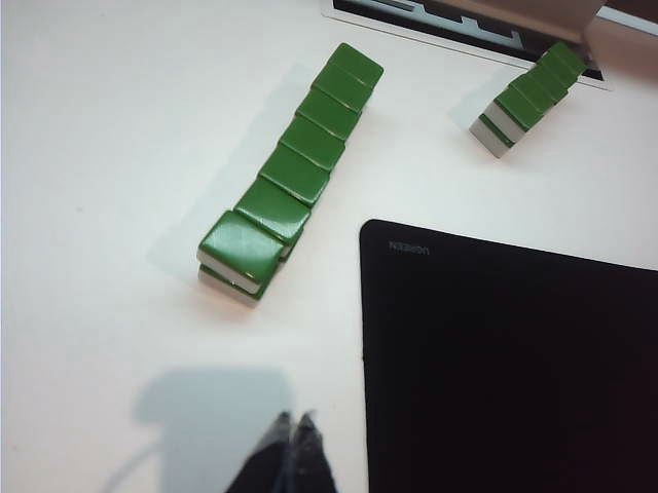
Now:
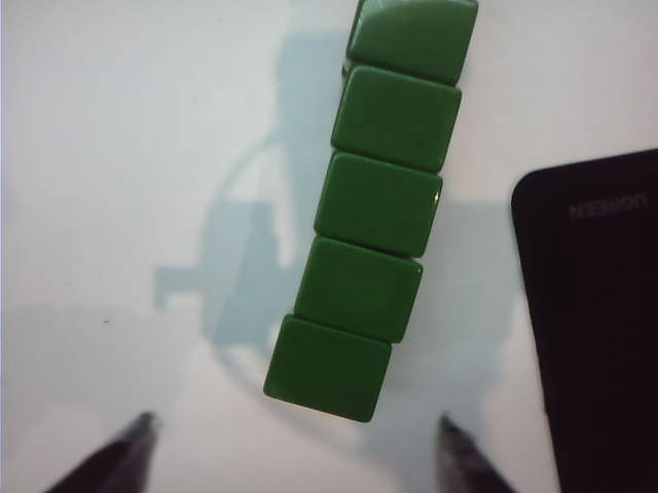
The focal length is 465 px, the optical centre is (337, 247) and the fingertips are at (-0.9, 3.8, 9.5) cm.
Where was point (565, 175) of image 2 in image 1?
[390, 226]
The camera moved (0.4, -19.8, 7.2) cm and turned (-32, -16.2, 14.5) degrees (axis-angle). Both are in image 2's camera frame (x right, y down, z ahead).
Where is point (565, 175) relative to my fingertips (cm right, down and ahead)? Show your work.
Match in image 1: (390, 226)
Lens distortion: small
Corrected for the turn = (390, 226) rotated by (32, 16.2, -14.5) degrees = (514, -128)
Parallax in y = -128 - 175 = -303 px
Pixels from centre = -128 - 247 = -375 px
Depth = (focal length * move down - pixels from centre * move ahead) / parallax = (465 * (-19.8) - (-375) * 7.2) / (-303) = (-9207 - (-2700)) / (-303) = -6507 / (-303) = 21.5 cm
Right of the camera = (x - centre x) * depth / focal length = (565 - 337) * 21.5 / 465 = 10.5 cm
Down from the camera = (y - centre y) * depth / focal length = (175 - 247) * 21.5 / 465 = -3.3 cm
From the fingertips = (right, down, depth) - fingertips = (10.5, -3.3, 21.5) - (-0.9, 3.8, 9.5) = (11.4, -7.1, 12.0) cm
Between the fingers? no
